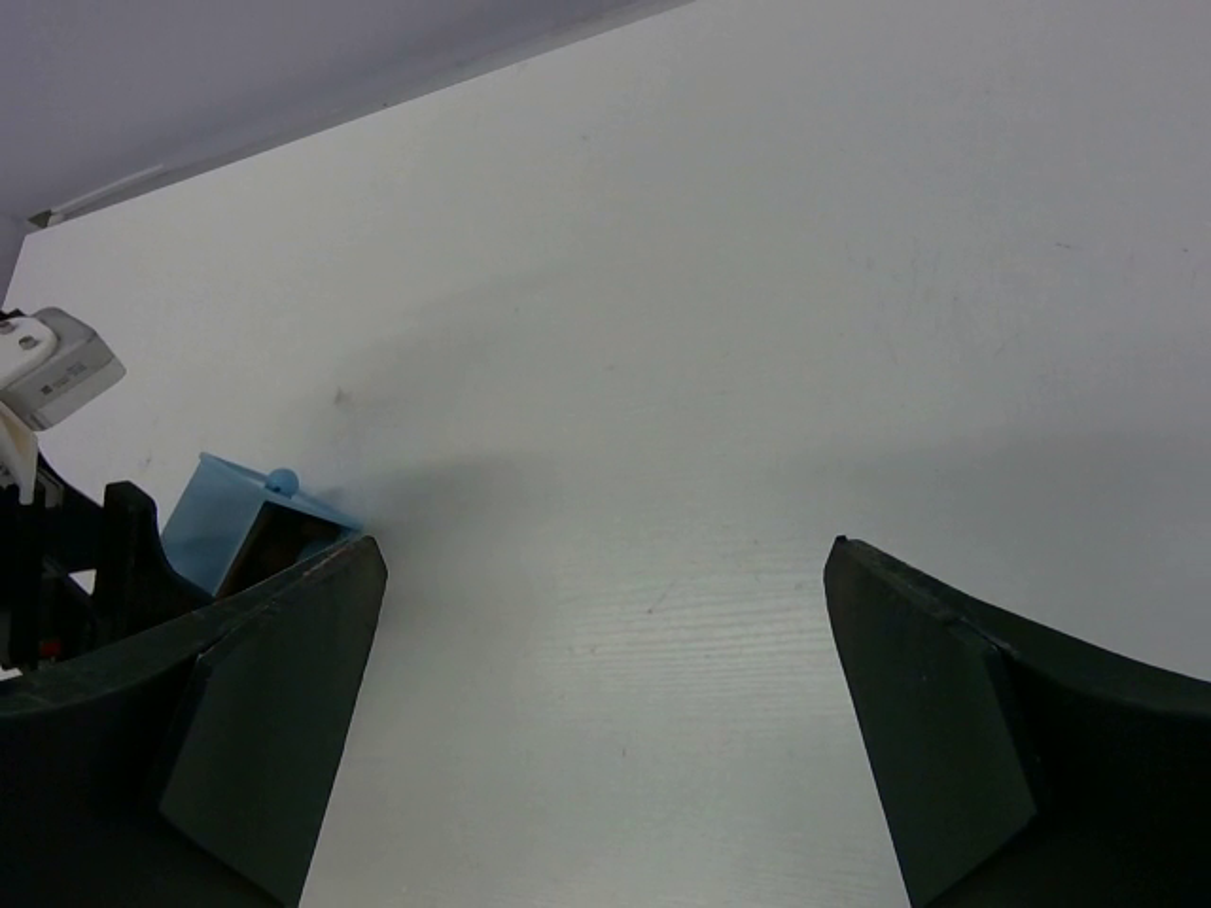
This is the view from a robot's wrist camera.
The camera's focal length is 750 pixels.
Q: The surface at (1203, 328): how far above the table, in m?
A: 0.00 m
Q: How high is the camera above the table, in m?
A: 0.35 m
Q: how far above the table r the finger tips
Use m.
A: 0.22 m
